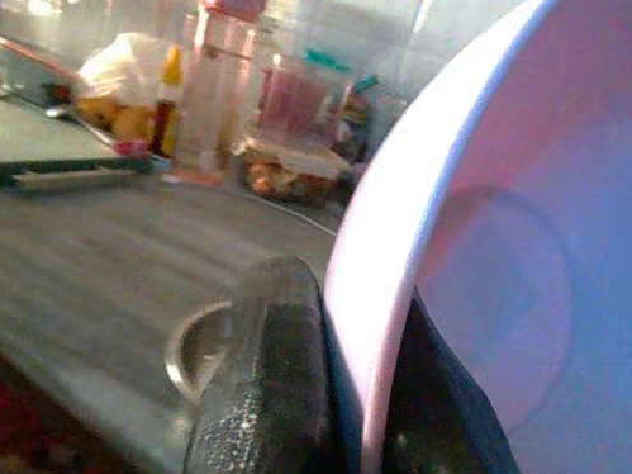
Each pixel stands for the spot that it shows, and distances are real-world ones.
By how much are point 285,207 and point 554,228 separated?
0.555 m

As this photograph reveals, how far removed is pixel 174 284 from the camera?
0.393 meters

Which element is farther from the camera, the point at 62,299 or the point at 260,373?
the point at 62,299

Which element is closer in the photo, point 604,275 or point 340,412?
point 340,412

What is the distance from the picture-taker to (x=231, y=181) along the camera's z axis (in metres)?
0.666

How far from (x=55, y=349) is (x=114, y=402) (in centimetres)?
5.8

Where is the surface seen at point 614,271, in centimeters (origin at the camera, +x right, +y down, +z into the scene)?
(7.6, 0.9, 13.6)

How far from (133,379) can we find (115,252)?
0.175 m

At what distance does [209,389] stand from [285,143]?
63.5 centimetres

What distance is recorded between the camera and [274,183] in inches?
26.59

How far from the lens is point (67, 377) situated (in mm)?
261

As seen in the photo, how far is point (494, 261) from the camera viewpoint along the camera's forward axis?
0.128 meters

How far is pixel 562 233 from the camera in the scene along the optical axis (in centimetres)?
13.1

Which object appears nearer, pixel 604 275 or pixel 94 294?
pixel 604 275

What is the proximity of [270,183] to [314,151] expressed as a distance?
82 mm

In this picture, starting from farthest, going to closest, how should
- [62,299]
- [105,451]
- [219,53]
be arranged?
[219,53] > [62,299] > [105,451]

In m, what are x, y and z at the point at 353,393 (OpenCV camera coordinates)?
(0.005, 0.019, 0.063)

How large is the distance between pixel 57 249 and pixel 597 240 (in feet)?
1.269

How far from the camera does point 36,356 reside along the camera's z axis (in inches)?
10.64

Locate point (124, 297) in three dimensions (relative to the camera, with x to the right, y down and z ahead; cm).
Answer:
(-13.6, 4.3, 35.5)

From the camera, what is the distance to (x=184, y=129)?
659 millimetres

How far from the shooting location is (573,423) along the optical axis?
142 mm

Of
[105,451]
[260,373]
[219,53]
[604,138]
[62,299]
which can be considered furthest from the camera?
[219,53]
